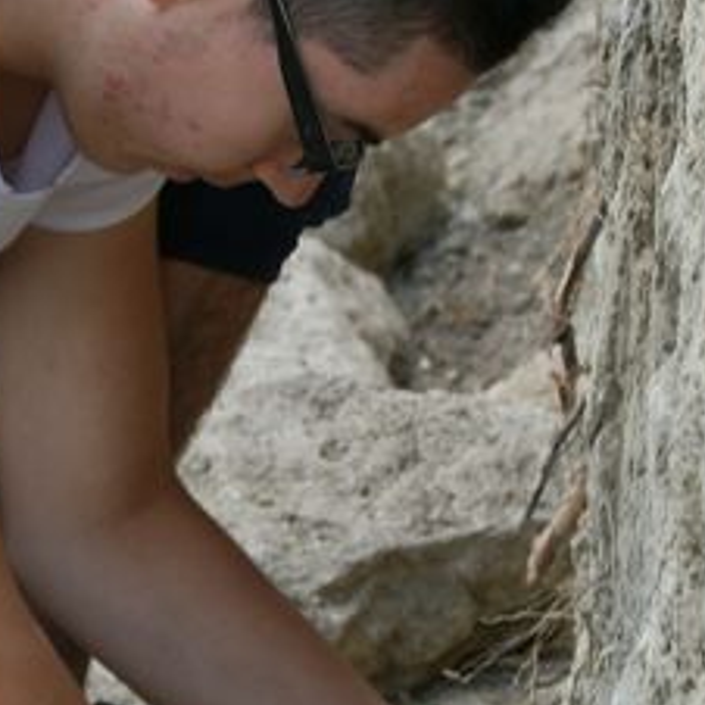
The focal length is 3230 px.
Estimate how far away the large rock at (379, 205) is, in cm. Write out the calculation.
Edges: (433, 135), (354, 264)
True size ≈ 21.0 cm
Size in the image = √((433 - 354)² + (264 - 135)²) = 151 px
Distance from the camera = focal length · true size / size in the image = 3230 · 21.0 / 151 = 449.2 cm
